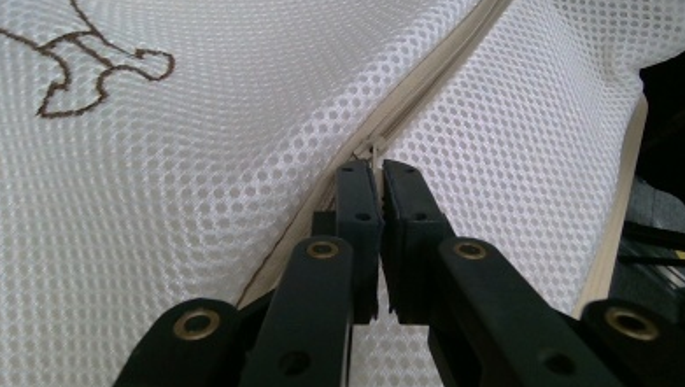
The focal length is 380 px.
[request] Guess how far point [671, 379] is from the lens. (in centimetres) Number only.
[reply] 4.8
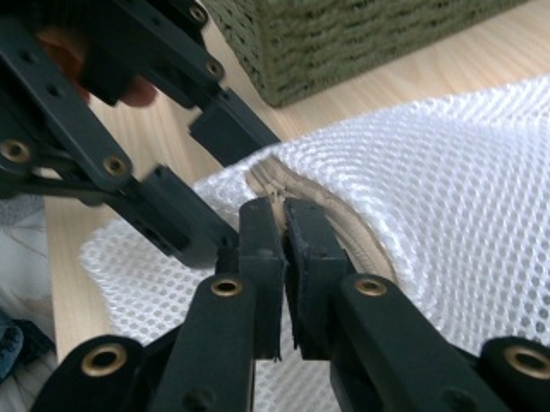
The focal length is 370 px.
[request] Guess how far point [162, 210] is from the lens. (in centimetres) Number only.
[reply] 10.4
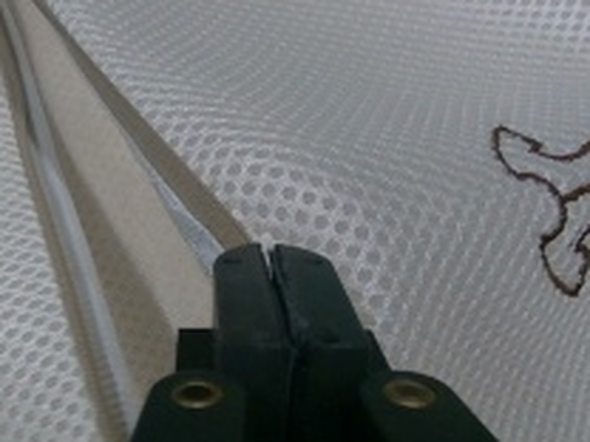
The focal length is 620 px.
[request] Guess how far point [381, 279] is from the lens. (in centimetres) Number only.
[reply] 15.1
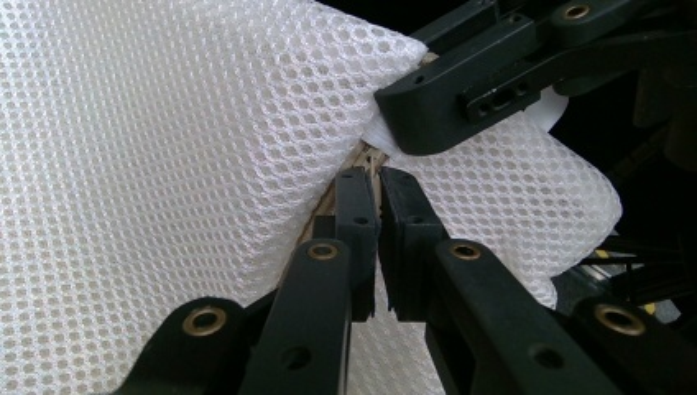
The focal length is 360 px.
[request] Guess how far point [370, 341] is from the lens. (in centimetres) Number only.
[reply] 13.6
